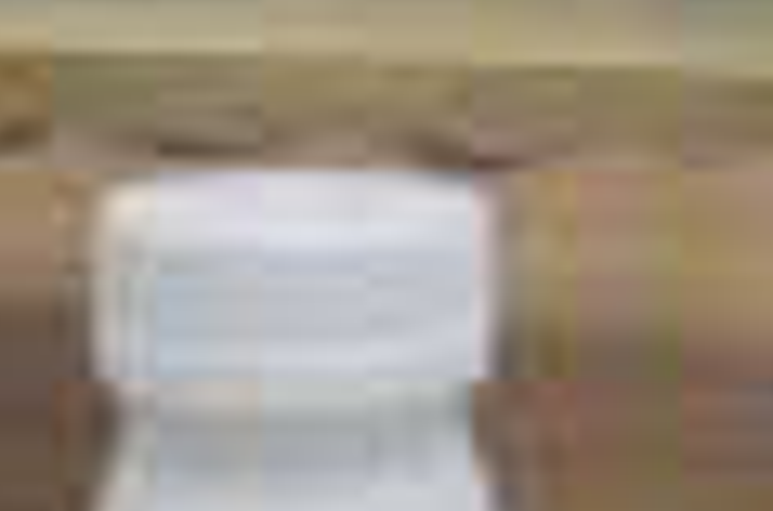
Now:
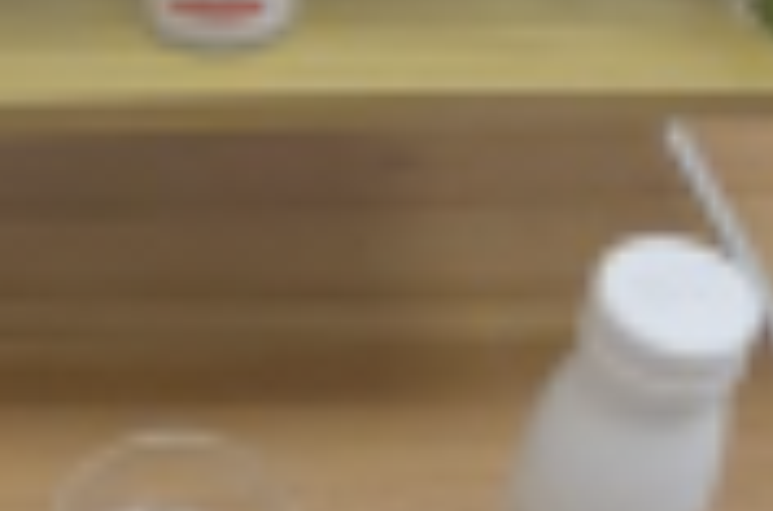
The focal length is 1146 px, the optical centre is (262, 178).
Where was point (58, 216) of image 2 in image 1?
out of view
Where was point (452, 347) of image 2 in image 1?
out of view
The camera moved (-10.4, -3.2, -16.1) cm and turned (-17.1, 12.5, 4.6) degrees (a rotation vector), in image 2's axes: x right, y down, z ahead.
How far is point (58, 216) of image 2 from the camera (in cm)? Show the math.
In image 1: out of view, so can't triangulate
Depth ≈ 49.6 cm
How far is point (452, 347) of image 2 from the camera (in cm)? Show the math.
In image 1: out of view, so can't triangulate
Depth ≈ 43.7 cm
